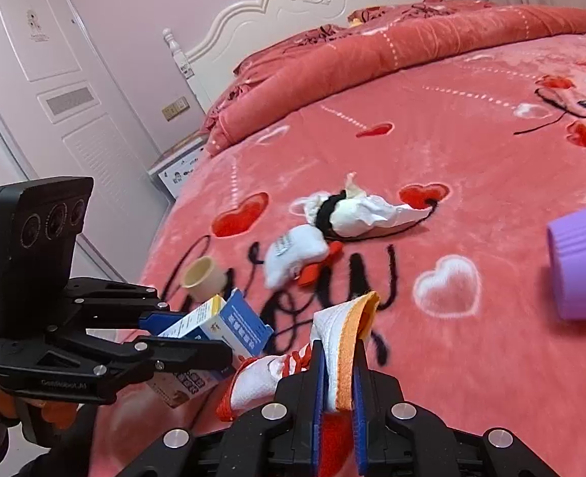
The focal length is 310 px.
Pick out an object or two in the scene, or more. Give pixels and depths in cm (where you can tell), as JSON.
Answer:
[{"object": "white wardrobe", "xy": [28, 94]}, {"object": "red heart-print blanket", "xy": [487, 171], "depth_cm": 25.7}]

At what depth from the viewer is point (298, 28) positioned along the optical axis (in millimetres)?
1612

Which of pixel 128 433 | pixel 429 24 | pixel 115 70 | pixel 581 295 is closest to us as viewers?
pixel 581 295

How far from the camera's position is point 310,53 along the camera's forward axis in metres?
0.736

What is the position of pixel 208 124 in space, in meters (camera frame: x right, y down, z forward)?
(-0.410, -0.545, 1.400)

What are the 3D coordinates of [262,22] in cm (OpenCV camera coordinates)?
(-22.5, -130.4, 157.0)

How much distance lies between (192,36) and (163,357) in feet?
6.537

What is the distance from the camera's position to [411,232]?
23.8 centimetres

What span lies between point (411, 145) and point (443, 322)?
26.3 centimetres

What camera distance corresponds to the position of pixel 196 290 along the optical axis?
290 millimetres

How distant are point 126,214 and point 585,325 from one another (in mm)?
1569

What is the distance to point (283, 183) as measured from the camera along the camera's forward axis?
0.431m

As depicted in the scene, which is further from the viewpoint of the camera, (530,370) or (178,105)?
(178,105)

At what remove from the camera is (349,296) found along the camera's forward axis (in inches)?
8.62

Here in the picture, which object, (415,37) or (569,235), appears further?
(415,37)

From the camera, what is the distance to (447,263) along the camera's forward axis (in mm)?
196

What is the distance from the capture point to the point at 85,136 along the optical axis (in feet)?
3.961

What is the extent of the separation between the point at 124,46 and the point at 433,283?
214.7 centimetres
